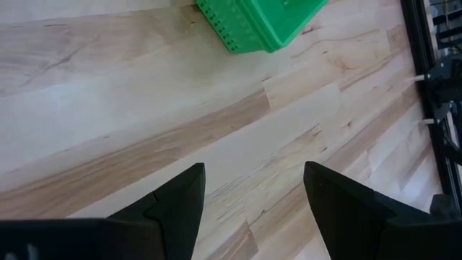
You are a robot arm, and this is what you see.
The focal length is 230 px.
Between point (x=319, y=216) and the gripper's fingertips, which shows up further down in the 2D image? In the 2D image, point (x=319, y=216) appears further down.
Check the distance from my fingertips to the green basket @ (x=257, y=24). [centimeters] It's 13 centimeters.
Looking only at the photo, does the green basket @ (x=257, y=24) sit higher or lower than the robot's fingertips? In the photo, the green basket @ (x=257, y=24) appears higher than the robot's fingertips.
